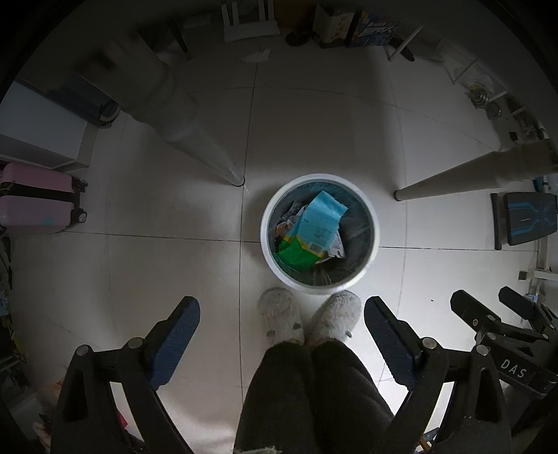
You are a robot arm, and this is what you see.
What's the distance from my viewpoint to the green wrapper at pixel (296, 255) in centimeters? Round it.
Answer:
47
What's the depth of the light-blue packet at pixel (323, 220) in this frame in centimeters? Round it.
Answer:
48
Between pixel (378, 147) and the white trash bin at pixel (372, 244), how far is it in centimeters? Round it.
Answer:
46
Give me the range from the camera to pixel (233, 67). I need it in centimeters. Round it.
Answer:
66
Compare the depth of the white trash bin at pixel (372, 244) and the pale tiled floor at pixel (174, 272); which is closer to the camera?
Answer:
white trash bin
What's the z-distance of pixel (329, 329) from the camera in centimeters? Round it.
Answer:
62
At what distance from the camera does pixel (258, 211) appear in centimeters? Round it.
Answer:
67
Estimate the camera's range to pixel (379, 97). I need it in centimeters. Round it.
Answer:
68
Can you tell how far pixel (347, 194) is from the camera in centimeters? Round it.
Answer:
44
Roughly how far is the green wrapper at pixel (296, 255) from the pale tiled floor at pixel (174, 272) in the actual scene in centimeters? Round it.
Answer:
45
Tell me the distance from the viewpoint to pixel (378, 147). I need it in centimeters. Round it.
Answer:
68
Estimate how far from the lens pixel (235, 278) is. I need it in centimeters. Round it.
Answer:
67
